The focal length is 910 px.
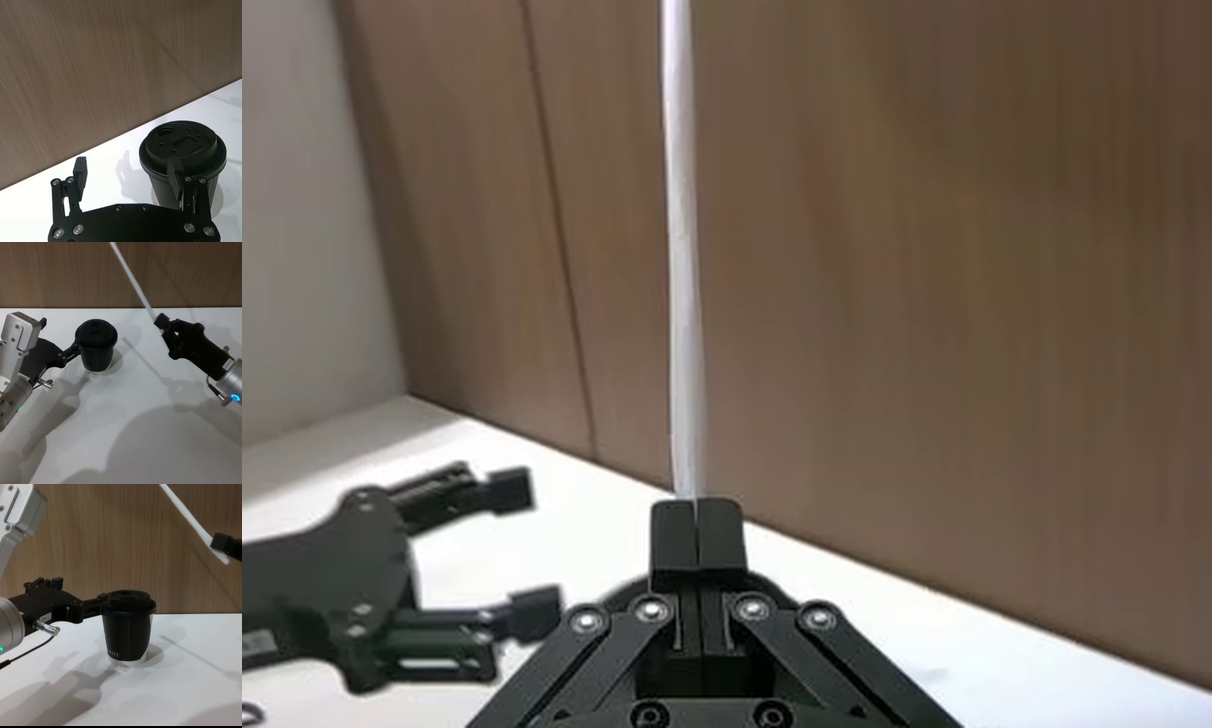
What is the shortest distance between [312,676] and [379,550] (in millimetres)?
183

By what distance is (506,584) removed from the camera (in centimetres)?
53.4

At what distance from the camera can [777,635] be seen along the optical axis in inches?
5.75

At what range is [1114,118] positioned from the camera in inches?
14.07

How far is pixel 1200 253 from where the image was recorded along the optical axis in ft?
1.168

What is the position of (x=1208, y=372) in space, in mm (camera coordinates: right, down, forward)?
(186, 3, 370)

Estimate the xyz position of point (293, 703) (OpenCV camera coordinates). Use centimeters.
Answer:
(-22.2, 17.5, 45.1)

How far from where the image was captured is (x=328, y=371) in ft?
3.110

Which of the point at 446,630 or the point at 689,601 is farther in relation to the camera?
the point at 446,630

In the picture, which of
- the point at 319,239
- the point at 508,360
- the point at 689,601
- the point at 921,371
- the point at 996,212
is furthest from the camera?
the point at 319,239

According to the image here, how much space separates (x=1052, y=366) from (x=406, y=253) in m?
0.587

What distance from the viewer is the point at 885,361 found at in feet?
1.559

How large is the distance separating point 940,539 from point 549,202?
335mm

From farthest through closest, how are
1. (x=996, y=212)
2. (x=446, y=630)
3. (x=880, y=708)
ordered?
(x=996, y=212) → (x=446, y=630) → (x=880, y=708)

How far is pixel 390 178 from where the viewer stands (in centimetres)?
77.3

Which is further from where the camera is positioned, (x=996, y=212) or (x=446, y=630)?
(x=996, y=212)

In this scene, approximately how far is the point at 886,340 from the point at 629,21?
0.233m

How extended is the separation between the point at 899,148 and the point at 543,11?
0.863 ft

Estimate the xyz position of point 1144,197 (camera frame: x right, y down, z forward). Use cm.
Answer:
(15.9, -6.4, 36.1)

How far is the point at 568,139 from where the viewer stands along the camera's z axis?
58.2 centimetres

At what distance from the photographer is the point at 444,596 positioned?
20.76 inches

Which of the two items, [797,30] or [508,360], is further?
[508,360]

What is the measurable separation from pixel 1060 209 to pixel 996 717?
21.0 cm
